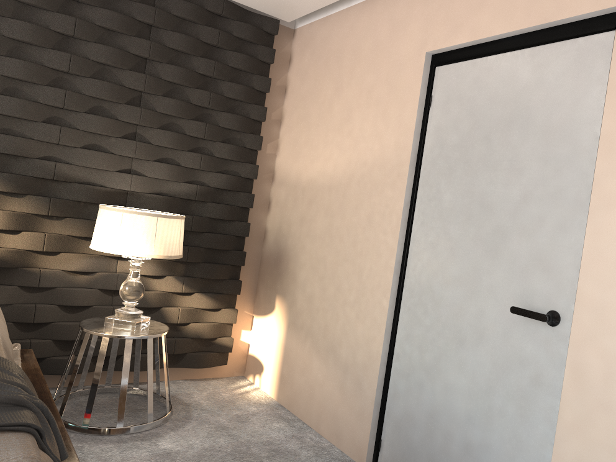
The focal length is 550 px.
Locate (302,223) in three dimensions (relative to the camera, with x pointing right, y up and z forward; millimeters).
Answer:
(-31, 50, 3510)

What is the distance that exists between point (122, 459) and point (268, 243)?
1.71 m

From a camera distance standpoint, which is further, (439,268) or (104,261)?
(104,261)

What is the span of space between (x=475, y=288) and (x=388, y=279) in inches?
21.0

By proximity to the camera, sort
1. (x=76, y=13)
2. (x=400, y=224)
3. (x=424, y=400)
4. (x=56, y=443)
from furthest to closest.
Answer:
(x=76, y=13) > (x=400, y=224) > (x=424, y=400) > (x=56, y=443)

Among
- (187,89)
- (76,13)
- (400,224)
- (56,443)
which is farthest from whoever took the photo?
(187,89)

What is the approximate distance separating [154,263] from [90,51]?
1.27 m

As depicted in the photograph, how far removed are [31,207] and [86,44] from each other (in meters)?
0.96

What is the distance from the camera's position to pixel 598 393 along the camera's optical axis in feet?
5.64

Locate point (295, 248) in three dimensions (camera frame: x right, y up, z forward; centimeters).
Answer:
(-7, -11, 355)

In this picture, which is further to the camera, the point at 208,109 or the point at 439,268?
the point at 208,109

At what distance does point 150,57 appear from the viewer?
3352mm

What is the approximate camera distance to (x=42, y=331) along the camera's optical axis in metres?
3.25

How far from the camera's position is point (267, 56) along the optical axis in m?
3.74

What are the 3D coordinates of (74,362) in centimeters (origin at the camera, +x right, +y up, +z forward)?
(-134, -76, 331)

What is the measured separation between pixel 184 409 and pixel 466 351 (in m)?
1.75

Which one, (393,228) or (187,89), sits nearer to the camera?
(393,228)

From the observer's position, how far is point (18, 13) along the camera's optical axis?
119 inches

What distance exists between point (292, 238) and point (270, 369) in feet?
2.89

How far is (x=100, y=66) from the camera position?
325 cm

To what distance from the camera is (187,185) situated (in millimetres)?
3554

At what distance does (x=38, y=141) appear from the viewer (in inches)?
123

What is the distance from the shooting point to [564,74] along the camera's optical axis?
201 cm
